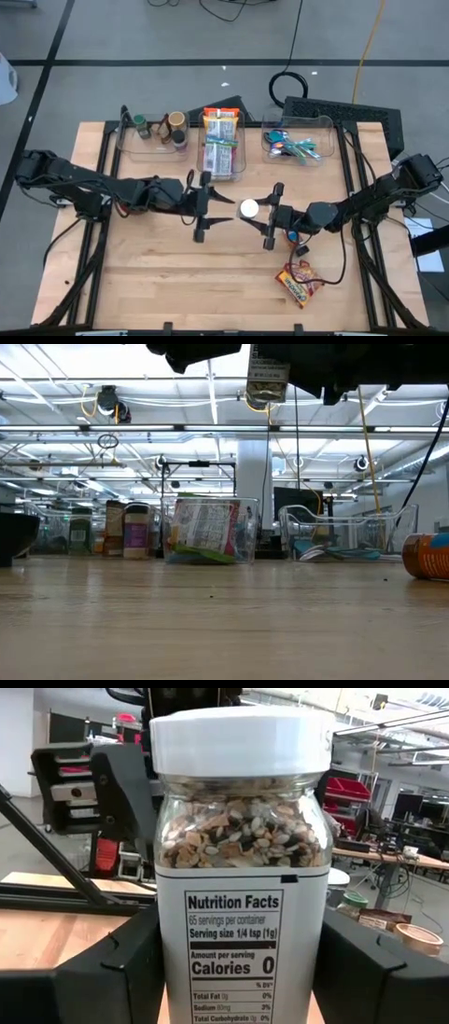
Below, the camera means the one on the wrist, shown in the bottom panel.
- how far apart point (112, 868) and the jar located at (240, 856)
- Approximately 263.9 centimeters.
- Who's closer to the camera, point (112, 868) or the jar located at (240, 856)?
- The nearer one is the jar located at (240, 856).
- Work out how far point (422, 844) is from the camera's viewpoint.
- 330.4 centimeters, roughly.
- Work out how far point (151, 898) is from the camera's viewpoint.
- Roughly 62.9 centimeters.
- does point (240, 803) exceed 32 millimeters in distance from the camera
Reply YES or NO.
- YES.
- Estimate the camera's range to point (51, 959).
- Estimated at 41.1 centimeters.
